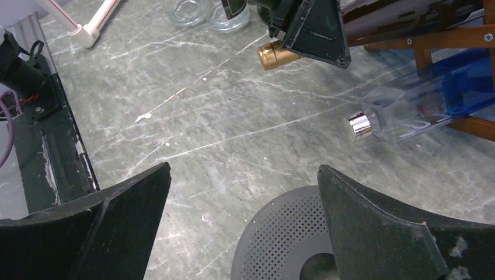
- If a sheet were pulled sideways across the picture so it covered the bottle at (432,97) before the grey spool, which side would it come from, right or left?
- Right
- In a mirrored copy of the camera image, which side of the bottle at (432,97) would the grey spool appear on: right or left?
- Right
